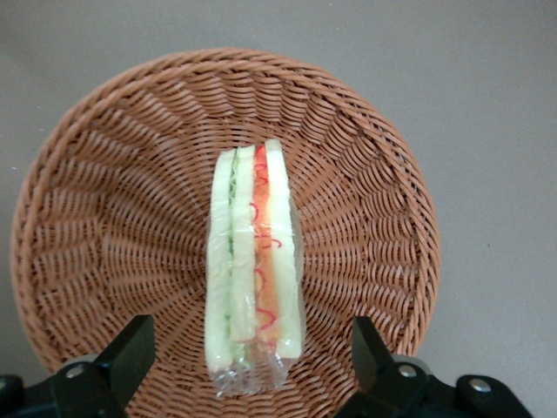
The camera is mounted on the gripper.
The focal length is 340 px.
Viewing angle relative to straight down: 6 deg
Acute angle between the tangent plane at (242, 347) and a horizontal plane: 19 deg
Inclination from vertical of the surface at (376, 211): 24 deg
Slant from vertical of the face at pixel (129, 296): 84 deg
